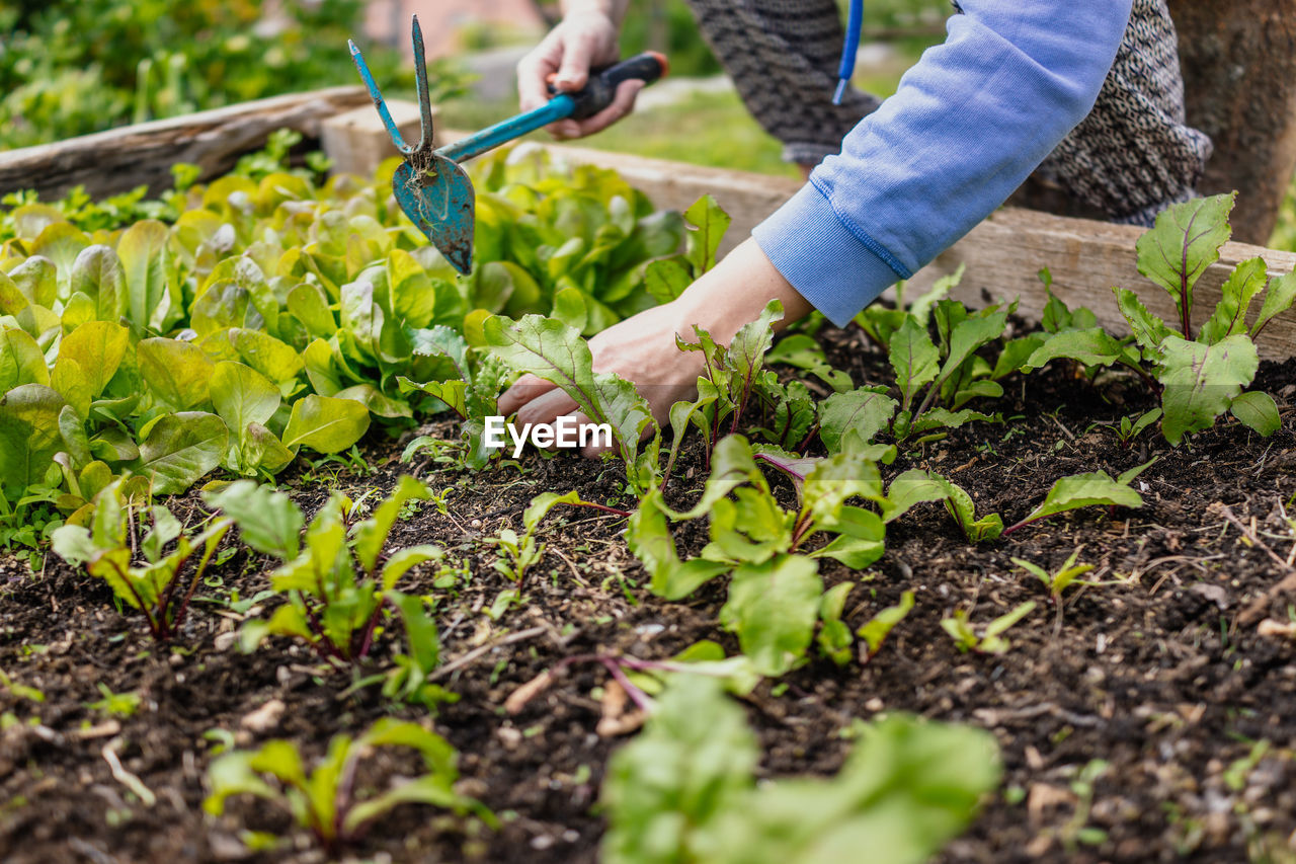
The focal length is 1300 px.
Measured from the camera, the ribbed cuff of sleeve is 829 mm away.
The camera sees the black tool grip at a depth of 1145 mm.
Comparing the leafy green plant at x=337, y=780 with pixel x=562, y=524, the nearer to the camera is the leafy green plant at x=337, y=780.
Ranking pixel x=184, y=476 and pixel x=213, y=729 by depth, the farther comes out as pixel x=184, y=476.
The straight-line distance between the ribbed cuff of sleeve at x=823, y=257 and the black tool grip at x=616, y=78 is 399 mm.
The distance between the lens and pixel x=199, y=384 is 860 mm.
